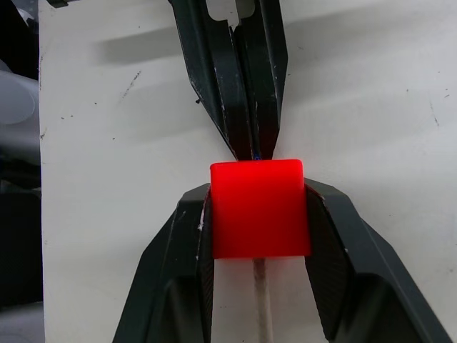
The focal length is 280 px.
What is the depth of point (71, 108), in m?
0.125
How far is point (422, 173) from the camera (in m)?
0.107
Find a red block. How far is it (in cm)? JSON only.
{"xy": [258, 207], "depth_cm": 8.2}
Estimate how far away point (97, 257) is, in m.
0.105
